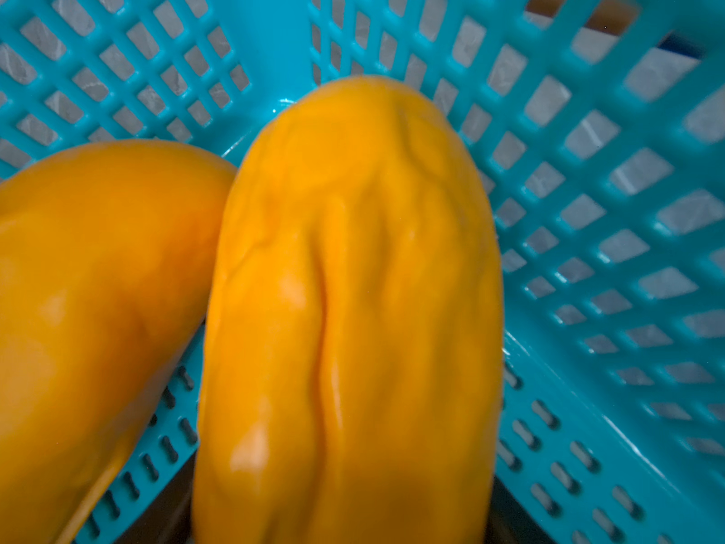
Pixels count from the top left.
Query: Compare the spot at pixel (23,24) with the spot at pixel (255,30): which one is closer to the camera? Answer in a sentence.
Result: It looks like the spot at pixel (23,24) is nearer.
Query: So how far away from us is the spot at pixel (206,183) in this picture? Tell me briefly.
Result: Somewhere near 8.0 centimetres.
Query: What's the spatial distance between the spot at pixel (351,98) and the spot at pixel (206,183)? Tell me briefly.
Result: Approximately 4.6 centimetres.
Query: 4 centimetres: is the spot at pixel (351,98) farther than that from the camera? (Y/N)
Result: Y
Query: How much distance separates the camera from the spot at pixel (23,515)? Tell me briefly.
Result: About 5.8 centimetres from the camera.
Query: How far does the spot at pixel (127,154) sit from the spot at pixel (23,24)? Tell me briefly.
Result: Around 4.8 centimetres.
